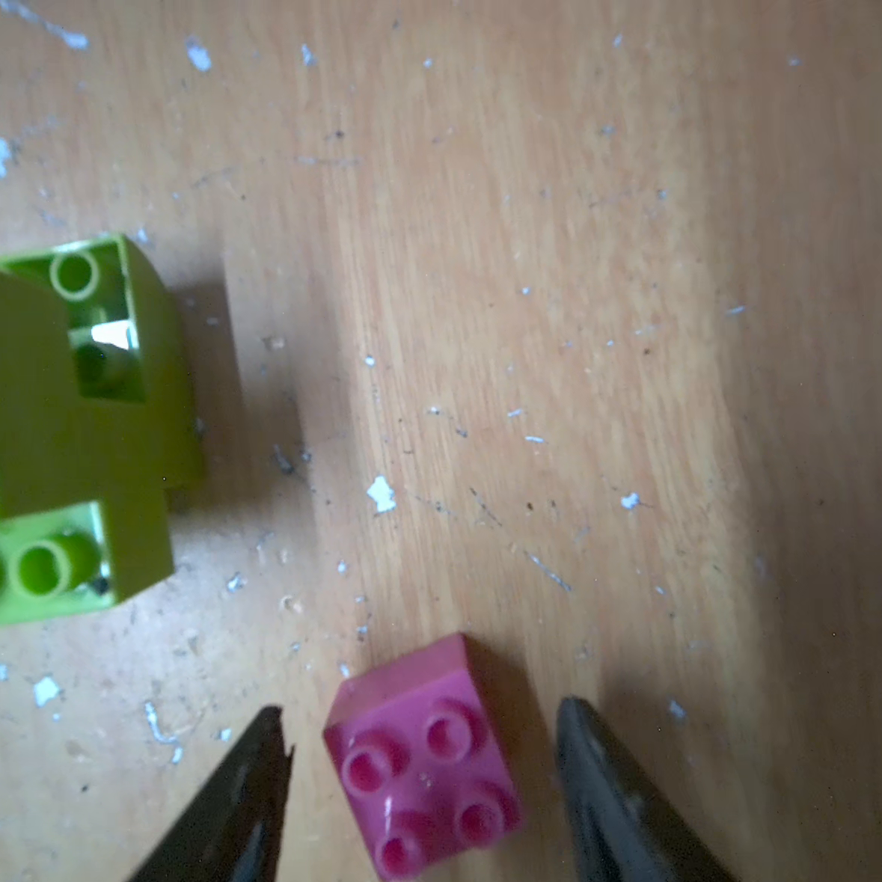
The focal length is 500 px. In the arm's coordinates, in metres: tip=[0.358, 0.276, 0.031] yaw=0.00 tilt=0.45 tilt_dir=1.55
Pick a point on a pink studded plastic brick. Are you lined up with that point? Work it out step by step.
Pink studded plastic brick: at (414, 749)
Spot straight below the gripper: (410, 731)
Offset right in the picture ≈ 0.001 m
Offset up in the picture ≈ -0.003 m
Picture right, in the arm's axes = (cos(yaw), sin(yaw)) = (cos(0.00), sin(0.00)) = (1.000, 0.000)
Picture up, in the arm's axes = (-sin(yaw), cos(yaw)) = (0.000, 1.000)
Move = offset right × picture right + offset up × picture up = 0.001 × (1.000, 0.000) + (-0.003) × (0.000, 1.000) = (0.001, -0.003) m
Goal = tip + move = (0.358, 0.276) + (0.001, -0.003) = (0.359, 0.273) m
Distance to move = √(0.001² + (-0.003)²) = 0.003 m
Lined up (within 0.02 m)? 0.003 < 0.02, so yes
